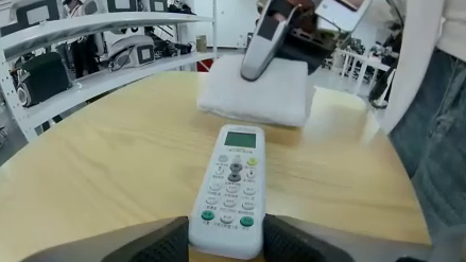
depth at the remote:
106 mm.
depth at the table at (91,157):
170 mm.
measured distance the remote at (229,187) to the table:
184 mm.
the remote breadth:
44 mm.
